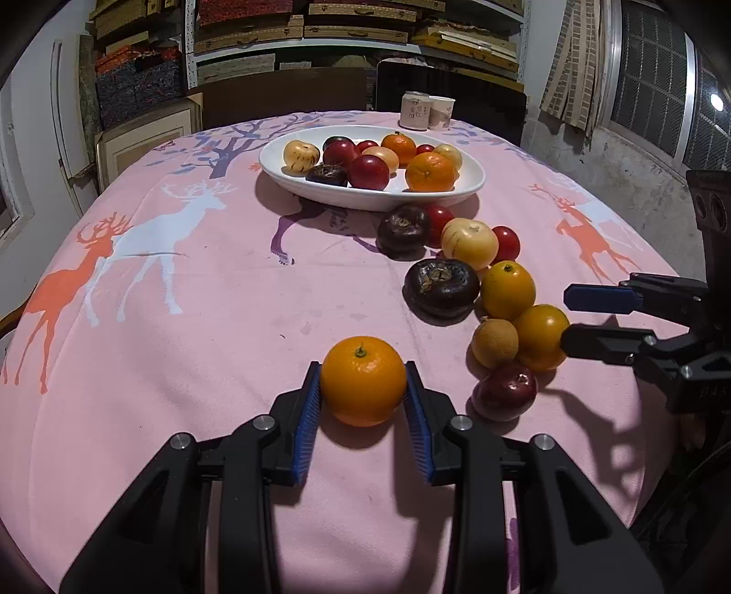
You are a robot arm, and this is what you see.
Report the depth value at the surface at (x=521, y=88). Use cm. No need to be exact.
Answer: roughly 117 centimeters
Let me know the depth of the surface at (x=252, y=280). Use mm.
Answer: roughly 177 millimeters
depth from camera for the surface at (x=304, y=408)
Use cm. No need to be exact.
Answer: roughly 9 centimeters
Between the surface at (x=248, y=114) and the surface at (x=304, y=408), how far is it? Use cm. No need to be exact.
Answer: roughly 145 centimeters
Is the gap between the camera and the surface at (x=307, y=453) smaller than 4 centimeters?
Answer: no
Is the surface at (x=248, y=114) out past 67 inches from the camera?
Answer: no
